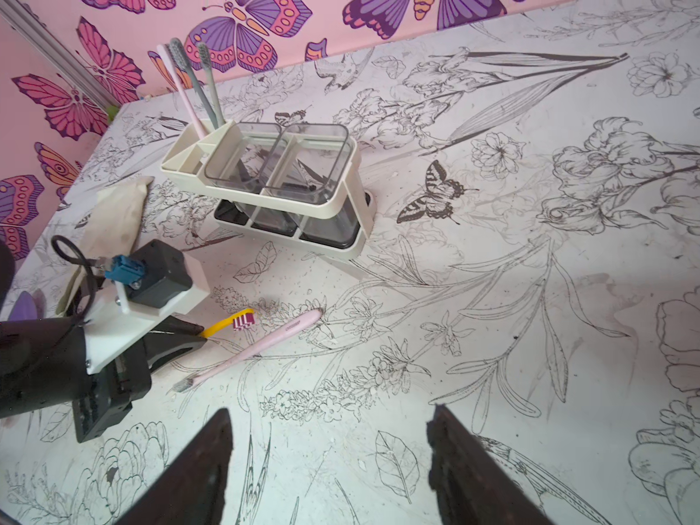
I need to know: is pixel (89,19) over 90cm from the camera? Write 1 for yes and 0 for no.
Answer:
0
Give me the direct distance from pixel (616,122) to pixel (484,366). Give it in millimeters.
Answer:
281mm.
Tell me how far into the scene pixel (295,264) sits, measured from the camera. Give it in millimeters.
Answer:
359mm.
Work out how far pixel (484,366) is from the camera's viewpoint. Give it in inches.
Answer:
10.4in.
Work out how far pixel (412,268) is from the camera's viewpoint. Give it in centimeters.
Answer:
31.8cm.
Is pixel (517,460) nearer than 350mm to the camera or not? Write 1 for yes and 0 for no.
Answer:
1
